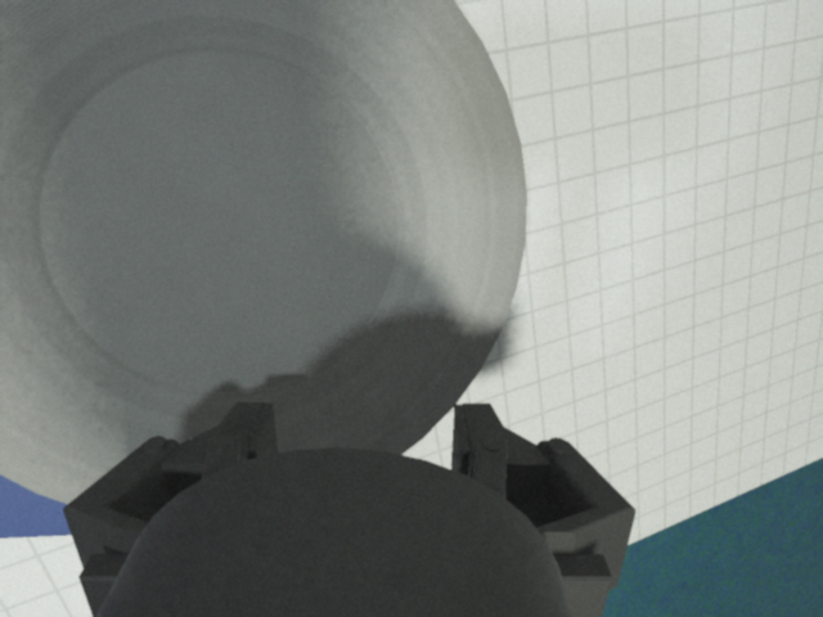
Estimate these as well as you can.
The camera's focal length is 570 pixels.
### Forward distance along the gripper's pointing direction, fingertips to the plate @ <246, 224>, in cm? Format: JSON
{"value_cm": 2.5}

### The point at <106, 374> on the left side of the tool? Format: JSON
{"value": true}

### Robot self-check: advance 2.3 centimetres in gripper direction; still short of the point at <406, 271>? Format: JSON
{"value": true}

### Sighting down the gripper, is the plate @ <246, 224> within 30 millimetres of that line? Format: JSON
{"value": false}

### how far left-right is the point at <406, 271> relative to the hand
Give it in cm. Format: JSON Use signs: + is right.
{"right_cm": 1.2}

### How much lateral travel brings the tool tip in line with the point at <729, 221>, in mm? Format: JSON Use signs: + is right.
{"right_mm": 135}

